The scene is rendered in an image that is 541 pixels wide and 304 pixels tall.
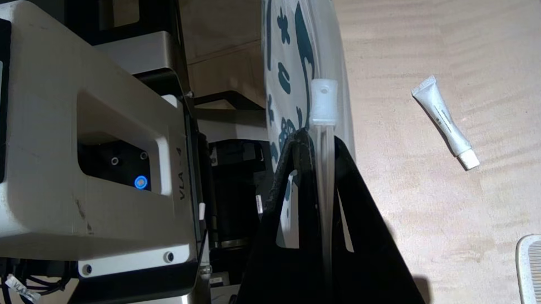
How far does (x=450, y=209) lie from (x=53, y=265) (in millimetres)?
435

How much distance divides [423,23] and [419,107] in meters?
0.072

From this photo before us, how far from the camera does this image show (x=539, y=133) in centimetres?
24.6

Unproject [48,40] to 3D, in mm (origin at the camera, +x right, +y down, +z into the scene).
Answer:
(-138, -69, 226)

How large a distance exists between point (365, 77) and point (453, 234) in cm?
13.5

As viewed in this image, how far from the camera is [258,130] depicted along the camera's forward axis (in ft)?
2.817

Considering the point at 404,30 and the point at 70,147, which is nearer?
the point at 70,147

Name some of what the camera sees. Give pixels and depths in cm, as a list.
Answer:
- small tube [444, 122]: 25.1 cm

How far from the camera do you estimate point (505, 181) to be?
0.245 metres

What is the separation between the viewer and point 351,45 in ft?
0.962

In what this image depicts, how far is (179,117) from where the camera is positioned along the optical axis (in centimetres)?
43.2

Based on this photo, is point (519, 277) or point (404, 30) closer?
point (519, 277)

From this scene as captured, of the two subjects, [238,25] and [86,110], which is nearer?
[86,110]

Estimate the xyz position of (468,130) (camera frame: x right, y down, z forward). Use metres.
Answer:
(0.147, -0.017, 0.258)

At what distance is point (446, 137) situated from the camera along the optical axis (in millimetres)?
259

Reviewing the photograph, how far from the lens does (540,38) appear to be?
0.853ft

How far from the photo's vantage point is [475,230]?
243 millimetres

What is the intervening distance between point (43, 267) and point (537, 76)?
1.751ft
